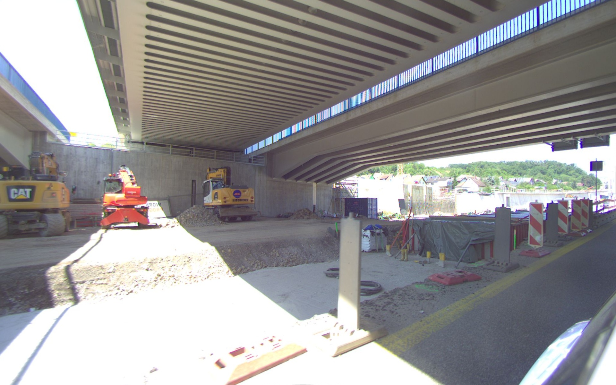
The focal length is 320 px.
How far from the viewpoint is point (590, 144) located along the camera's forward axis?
1922 cm

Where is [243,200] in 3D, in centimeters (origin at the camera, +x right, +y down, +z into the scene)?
(-425, 77, 2246)

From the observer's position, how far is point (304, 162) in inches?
1215

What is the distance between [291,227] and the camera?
17863 mm

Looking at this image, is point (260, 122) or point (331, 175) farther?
point (331, 175)

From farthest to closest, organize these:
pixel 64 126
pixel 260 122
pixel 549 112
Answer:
pixel 64 126
pixel 260 122
pixel 549 112

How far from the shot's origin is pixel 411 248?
12999 millimetres

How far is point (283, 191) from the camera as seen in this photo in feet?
122

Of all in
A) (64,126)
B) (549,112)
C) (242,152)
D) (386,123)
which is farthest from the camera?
(242,152)

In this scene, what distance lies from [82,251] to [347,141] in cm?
1815

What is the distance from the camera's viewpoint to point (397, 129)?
19480 mm

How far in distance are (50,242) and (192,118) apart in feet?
38.1

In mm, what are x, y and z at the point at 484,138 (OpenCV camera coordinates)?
(11384, -3041, 20036)

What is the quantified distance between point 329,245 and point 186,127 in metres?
17.0

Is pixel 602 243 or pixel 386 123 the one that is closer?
pixel 602 243

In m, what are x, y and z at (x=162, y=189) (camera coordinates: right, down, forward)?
(-12.57, 0.04, 28.39)

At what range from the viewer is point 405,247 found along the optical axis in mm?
12861

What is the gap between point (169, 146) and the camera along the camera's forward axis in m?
29.0

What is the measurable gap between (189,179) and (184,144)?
464 cm

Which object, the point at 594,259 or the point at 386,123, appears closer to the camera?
the point at 594,259

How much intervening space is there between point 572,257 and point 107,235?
55.4 ft

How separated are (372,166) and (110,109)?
81.6 feet

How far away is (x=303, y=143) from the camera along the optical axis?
3005 centimetres
